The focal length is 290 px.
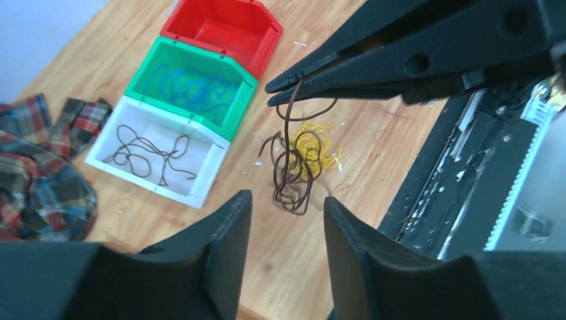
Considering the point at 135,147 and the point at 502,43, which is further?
the point at 135,147

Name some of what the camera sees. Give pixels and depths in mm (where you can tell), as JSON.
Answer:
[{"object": "plaid cloth", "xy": [40, 167], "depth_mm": 479}, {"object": "yellow cable", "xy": [308, 143]}, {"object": "blue cable", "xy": [190, 83]}, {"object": "red bin", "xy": [263, 47], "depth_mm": 514}, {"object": "brown cable", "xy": [290, 173]}, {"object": "table", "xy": [387, 133], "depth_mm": 508}]

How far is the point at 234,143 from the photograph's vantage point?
51.3 cm

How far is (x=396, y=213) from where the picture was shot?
47.4 centimetres

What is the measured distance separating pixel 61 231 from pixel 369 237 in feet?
1.774

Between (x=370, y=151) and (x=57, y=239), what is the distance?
0.531 metres

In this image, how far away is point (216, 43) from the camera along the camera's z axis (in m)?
0.567

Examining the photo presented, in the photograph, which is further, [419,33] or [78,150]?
[78,150]

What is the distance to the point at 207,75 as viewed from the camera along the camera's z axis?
53.5 cm

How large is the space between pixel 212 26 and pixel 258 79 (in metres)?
0.175

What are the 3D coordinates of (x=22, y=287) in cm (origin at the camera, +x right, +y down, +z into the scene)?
(-2.9, 1.4, 3.1)

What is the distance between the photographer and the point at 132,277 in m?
0.045

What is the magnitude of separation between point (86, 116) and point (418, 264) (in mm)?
617

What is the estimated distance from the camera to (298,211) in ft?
1.568

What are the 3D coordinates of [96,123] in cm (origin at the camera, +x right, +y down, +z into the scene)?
(-34.9, -7.3, 51.9)

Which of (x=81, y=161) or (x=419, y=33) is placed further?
(x=81, y=161)

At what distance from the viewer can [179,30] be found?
518 mm

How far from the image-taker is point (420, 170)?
0.492 m
